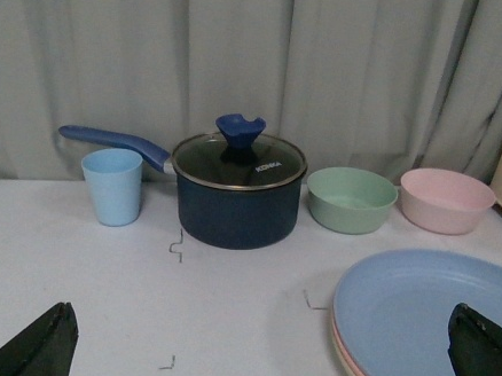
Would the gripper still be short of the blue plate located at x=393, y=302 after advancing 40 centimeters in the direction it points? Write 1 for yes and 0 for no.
0
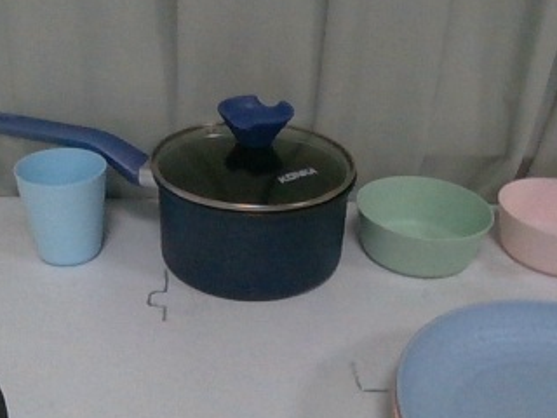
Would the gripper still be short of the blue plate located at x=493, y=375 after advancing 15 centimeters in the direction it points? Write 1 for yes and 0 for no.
1
